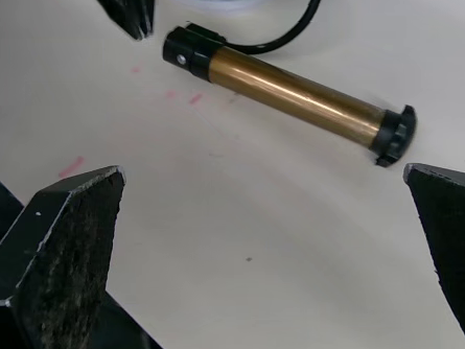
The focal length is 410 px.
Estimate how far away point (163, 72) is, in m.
0.317
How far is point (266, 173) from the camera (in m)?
0.279
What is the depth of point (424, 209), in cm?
9.5
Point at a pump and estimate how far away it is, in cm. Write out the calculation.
Pixel: (294, 95)
Edges: (163, 48), (411, 142)
Span in pixels = √((411 − 163)² + (142 − 48)²) = 265 px
Actual span ≈ 18.6 cm
Distance from the camera = focal length × actual span / span in pixels = 410 × 18.6 / 265 = 28.8 cm
